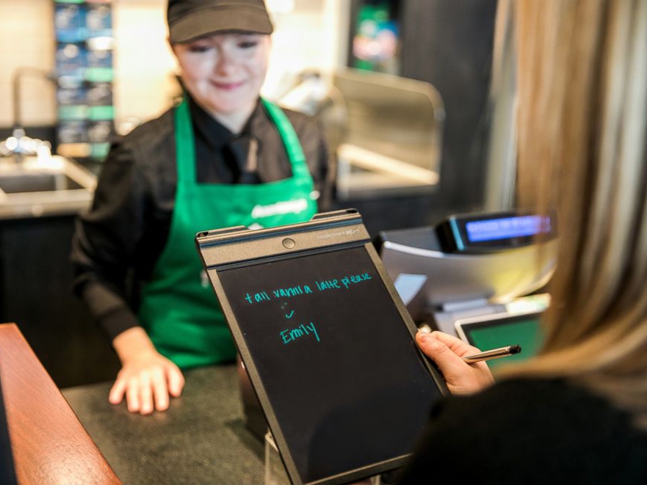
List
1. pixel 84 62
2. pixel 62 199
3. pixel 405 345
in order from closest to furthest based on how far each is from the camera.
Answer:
1. pixel 405 345
2. pixel 62 199
3. pixel 84 62

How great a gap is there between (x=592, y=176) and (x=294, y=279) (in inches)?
18.9

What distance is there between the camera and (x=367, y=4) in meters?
4.40

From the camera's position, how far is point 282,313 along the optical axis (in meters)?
0.99

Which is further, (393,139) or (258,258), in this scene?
(393,139)

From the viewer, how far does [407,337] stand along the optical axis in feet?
3.41

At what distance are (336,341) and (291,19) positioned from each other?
3291 millimetres

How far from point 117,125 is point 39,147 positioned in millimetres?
472

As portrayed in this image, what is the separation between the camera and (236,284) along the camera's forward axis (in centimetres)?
100

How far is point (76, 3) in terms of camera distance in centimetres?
329

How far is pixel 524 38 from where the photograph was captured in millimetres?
691

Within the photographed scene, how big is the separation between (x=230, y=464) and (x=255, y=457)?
0.04 meters

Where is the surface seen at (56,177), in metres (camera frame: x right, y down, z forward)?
(-1.07, -0.26, 3.08)

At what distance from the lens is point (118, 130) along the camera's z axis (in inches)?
136

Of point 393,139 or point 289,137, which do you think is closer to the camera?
point 289,137

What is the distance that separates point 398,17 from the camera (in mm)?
4470

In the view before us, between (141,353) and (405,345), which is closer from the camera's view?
(405,345)

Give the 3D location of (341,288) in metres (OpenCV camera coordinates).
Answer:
(0.03, 0.06, 1.05)

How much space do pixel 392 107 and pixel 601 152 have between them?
291 cm

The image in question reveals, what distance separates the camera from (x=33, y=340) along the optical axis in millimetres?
2586

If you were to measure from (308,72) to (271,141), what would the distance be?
1327mm

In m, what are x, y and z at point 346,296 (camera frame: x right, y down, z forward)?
(0.03, 0.07, 1.05)

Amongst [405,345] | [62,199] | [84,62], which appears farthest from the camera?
[84,62]
